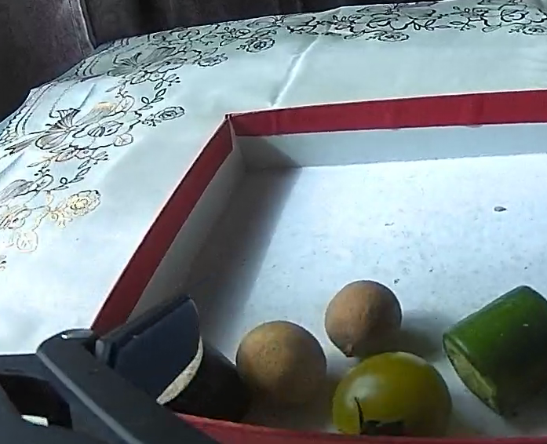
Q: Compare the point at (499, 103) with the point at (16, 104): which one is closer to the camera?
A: the point at (499, 103)
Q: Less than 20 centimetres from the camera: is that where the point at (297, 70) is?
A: no
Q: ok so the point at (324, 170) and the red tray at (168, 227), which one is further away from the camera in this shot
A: the point at (324, 170)
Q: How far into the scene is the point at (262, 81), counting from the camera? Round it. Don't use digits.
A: forty-three centimetres
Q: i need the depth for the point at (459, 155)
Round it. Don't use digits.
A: twenty-nine centimetres
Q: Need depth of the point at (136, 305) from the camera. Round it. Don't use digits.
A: twenty-three centimetres
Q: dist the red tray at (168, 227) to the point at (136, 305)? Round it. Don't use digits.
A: four centimetres
